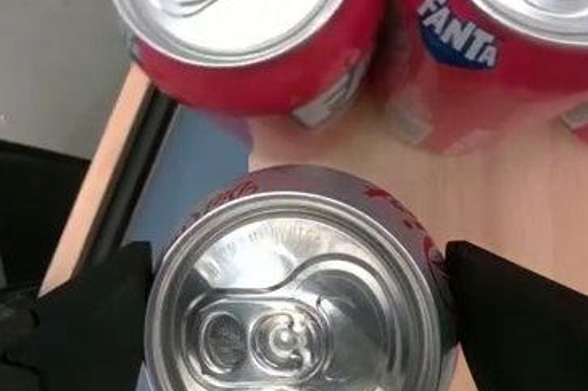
<question>what's the in-plane offset to the silver Diet Coke can at (295, 308) from the tool tip's line
(Unit: centimetres) Number only. Count right and up as positive.</question>
<answer>[-0.2, -0.1]</answer>
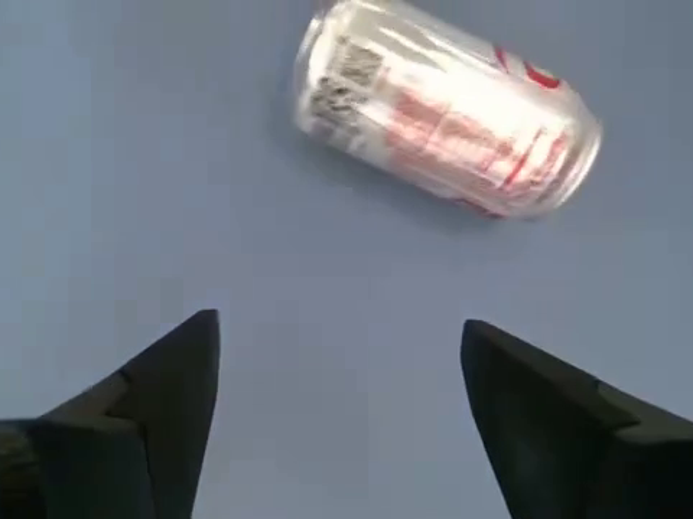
<question>what's the in-plane offset to the can from the tool tip's line
(Unit: centimetres) Number only. Count right and up as positive.</question>
<answer>[4.3, 4.9]</answer>
